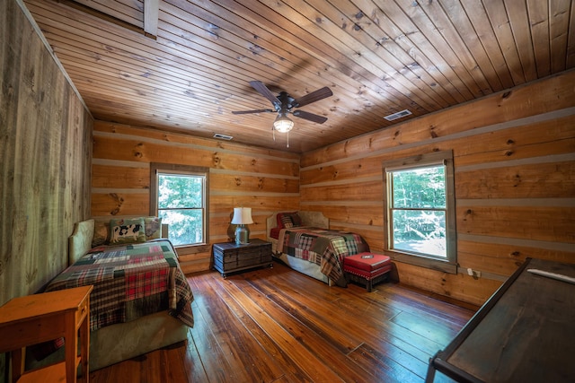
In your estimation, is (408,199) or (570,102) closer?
(570,102)

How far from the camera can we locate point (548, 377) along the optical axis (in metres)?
0.64

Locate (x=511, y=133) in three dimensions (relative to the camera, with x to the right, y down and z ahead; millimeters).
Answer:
(2526, -658, 2453)

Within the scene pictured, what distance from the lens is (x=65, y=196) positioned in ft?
7.18

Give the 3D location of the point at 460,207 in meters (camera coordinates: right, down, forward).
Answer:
(2.24, 0.21, 2.81)

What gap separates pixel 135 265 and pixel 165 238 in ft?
5.74

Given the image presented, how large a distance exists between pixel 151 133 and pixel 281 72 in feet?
9.11

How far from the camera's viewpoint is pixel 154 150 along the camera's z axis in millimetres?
3725

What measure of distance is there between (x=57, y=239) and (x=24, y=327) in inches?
49.6

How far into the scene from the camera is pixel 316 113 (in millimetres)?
3119

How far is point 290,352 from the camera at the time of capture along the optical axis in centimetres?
188

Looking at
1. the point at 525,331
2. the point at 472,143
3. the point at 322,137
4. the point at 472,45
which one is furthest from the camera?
the point at 322,137

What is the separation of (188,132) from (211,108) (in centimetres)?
122

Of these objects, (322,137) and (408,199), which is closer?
(408,199)

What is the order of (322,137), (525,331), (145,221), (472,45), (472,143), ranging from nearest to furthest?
(525,331) → (472,45) → (472,143) → (145,221) → (322,137)

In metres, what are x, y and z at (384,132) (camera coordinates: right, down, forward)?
(1.64, -1.01, 3.71)

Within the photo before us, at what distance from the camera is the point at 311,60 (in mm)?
1953

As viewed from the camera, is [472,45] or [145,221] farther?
[145,221]

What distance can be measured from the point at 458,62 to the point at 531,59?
0.64m

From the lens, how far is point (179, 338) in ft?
6.59

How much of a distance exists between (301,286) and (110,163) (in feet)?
11.5

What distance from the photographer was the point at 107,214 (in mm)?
3330

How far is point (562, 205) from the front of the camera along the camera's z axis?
7.07 feet
